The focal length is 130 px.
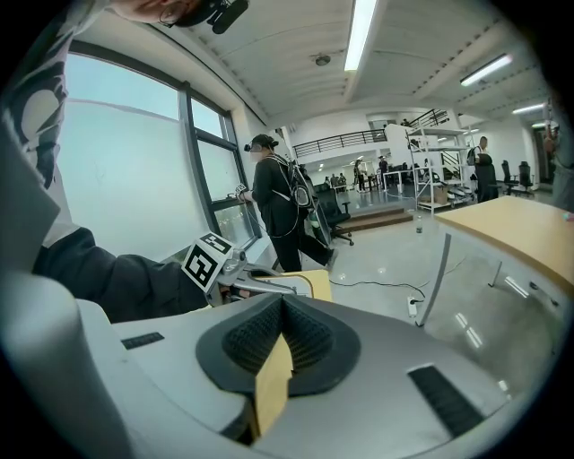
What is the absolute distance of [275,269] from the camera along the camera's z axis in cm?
182.3

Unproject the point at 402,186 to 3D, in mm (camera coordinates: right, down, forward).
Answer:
(3763, -1371, 3393)

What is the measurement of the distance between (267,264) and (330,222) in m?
1.101

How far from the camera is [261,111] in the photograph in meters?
2.219

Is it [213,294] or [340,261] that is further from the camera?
[340,261]

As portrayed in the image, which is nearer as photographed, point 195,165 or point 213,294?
point 213,294

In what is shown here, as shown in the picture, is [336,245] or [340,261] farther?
[336,245]

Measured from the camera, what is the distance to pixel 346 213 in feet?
6.672

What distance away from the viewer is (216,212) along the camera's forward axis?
1439 millimetres

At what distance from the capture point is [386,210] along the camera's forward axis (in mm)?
2451

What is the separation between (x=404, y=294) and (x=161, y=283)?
1.508m

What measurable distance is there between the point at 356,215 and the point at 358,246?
3.320 feet

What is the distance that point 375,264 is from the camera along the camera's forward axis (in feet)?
4.505

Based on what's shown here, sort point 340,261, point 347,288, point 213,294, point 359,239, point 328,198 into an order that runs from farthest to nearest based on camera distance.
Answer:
point 328,198
point 359,239
point 340,261
point 347,288
point 213,294

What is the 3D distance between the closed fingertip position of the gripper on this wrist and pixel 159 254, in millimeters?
1097

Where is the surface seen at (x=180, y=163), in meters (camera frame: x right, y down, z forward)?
(-0.943, -0.612, 1.000)

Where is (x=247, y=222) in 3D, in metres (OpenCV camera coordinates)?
(-0.563, -0.113, 2.060)

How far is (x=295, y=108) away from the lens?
2.384 meters

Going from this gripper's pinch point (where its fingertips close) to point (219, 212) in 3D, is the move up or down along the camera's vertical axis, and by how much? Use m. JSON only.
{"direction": "up", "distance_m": 0.253}

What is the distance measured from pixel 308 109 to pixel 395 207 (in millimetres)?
2852

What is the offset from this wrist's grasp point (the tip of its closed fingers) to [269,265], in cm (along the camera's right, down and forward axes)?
(-16.9, 39.8, 156.9)

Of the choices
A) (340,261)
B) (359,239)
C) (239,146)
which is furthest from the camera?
(359,239)

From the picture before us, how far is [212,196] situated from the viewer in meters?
1.352

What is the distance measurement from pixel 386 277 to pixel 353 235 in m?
1.205

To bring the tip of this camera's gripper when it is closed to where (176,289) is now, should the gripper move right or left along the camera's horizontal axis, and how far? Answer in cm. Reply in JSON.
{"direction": "left", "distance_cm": 18.9}

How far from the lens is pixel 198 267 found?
198 millimetres

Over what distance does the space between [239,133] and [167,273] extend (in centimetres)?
226.5
